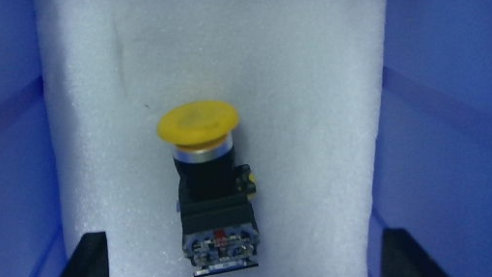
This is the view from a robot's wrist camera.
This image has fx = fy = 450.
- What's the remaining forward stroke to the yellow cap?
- ~46mm
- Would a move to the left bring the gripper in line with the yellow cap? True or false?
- True
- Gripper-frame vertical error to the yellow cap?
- Up 33mm
